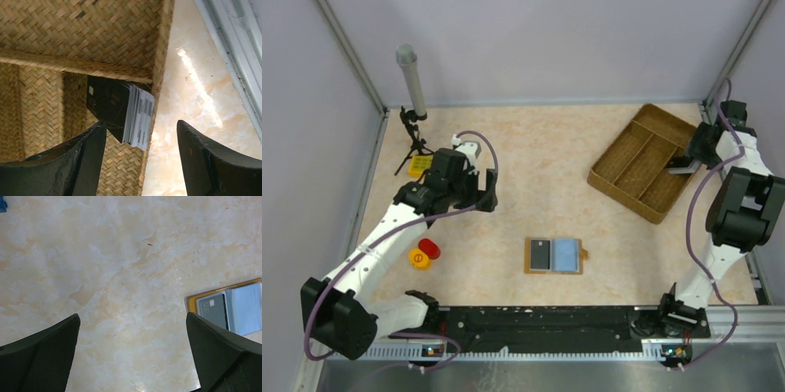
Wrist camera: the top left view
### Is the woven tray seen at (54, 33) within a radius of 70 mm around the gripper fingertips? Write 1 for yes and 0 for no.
0

